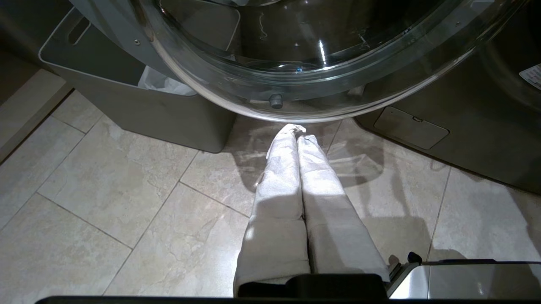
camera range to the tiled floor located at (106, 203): 29.9 inches
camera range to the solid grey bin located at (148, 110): 25.6 inches
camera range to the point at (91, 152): 32.4 inches
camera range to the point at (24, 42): 29.6 inches
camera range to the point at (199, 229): 28.4 inches
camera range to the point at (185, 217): 28.9 inches
